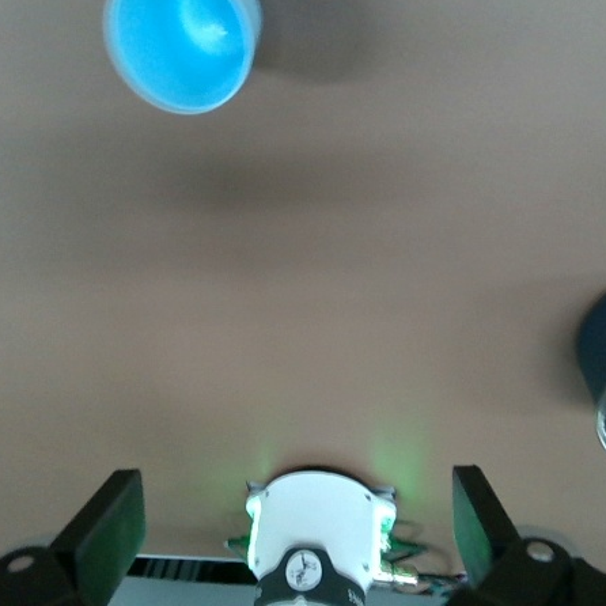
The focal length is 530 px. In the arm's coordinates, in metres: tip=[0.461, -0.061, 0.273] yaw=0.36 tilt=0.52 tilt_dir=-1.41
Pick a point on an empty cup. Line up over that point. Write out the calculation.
Empty cup: at (180, 31)
Going straight down, the gripper lands at: (356, 145)
Offset right in the picture ~ -0.116 m
Offset up in the picture ~ 0.078 m
Picture right, in the arm's axes = (cos(yaw), sin(yaw)) = (cos(0.36), sin(0.36)) = (0.936, 0.352)
Picture up, in the arm's axes = (-sin(yaw), cos(yaw)) = (-0.352, 0.936)
Move = offset right * picture right + offset up * picture up = -0.116 * (0.936, 0.352) + 0.078 * (-0.352, 0.936) = (-0.136, 0.032) m
New position = tip + move = (0.461, -0.061) + (-0.136, 0.032) = (0.325, -0.029) m
Length of the move = sqrt((-0.136)**2 + 0.032**2) = 0.140 m
Lined up already (within 0.02 m)? 0.140 >= 0.02, so no
